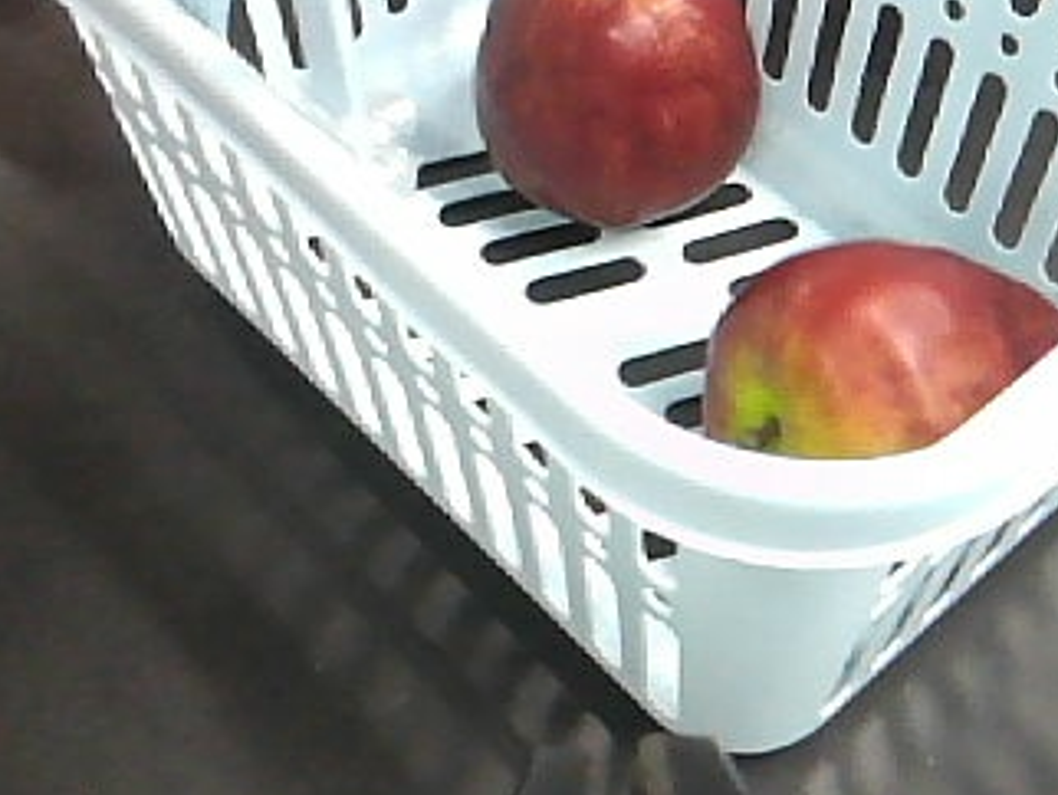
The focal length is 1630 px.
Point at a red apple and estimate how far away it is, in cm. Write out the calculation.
Position in the image: (616, 73)
Edge pixels: (478, 59), (757, 59)
Apparent span = 757 − 478 = 279 px
True span ≈ 7.1 cm
Depth = focal length × true span / apparent span = 1630 × 7.1 / 279 = 41.5 cm
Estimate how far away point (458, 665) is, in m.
0.37
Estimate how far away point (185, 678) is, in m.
0.37
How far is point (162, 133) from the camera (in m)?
0.35
